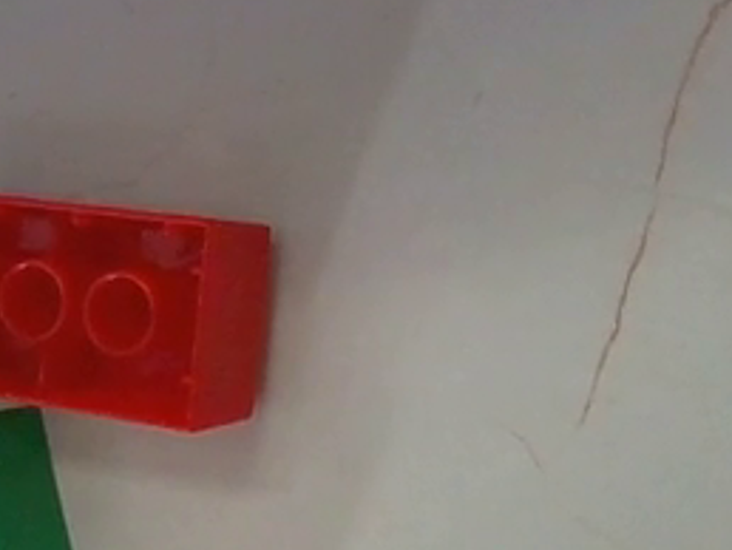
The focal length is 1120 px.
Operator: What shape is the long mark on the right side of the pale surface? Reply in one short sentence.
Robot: It is a thin, slightly wavy line that runs at a slant.
Operator: What depth does the camera see point (546,103) at? Round it.
Robot: It's roughly 17 centimeters from the lens.
Operator: Would the loose red brick @ (66,304) be farther from the viewpoint than point (29,180)?
Robot: No.
Operator: the depth at point (619,508)? Round it.
Robot: Approximately 16 centimeters.
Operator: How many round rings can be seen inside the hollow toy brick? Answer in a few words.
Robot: Two rings.
Operator: What's the camera's distance to point (435,171)? Round it.
Robot: About 17 centimeters from the camera.
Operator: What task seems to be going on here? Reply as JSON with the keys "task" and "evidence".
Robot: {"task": "possibly picking up or sorting toy bricks, though no action is visible", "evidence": "a red toy brick lies on a pale surface beside a green object"}
